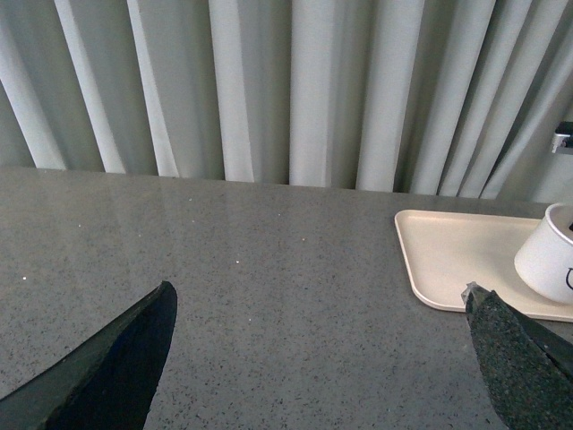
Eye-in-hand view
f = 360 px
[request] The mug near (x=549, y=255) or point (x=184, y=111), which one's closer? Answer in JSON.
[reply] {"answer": "mug near (x=549, y=255)"}
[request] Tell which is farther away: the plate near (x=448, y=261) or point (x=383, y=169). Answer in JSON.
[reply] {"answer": "point (x=383, y=169)"}
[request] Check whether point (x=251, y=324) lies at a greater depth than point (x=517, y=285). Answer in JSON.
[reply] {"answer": false}
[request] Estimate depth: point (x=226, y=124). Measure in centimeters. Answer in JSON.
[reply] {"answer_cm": 63}
